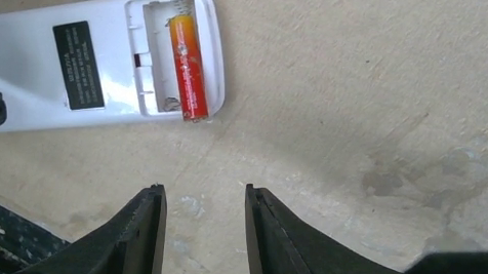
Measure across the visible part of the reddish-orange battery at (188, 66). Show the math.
Actual size ~ 4.2 cm
Edges: (180, 14), (197, 120)
Size in the image = sqrt((197 - 180)**2 + (120 - 14)**2) = 107 px
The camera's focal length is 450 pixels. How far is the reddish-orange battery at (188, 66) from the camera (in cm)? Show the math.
Depth = focal length * actual size / size in the image = 450 * 4.2 / 107 = 17.7 cm
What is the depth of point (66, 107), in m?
0.20
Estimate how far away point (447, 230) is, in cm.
18.8
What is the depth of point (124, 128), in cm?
21.2
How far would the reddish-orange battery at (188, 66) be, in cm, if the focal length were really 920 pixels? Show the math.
Depth = focal length * actual size / size in the image = 920 * 4.2 / 107 = 36.1 cm
